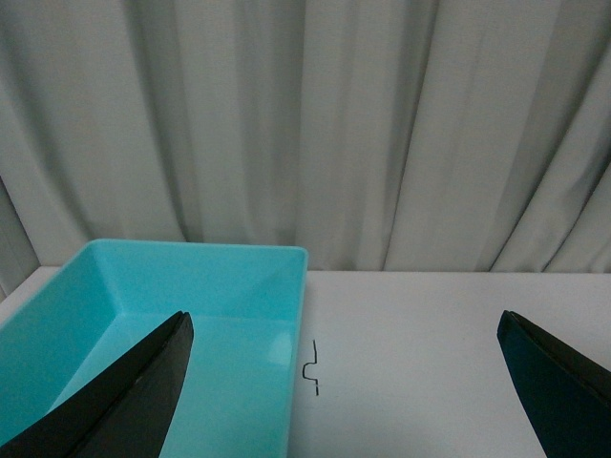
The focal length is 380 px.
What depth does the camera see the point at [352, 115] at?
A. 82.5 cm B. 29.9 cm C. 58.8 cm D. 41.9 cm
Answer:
D. 41.9 cm
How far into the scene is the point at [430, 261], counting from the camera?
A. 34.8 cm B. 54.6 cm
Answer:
B. 54.6 cm
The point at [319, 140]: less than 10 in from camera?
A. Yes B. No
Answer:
B. No
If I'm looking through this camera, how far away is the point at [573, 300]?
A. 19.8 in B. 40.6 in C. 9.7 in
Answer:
A. 19.8 in
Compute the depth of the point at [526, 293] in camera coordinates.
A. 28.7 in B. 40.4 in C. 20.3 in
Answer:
C. 20.3 in
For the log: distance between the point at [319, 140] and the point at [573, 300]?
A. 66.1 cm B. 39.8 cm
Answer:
B. 39.8 cm
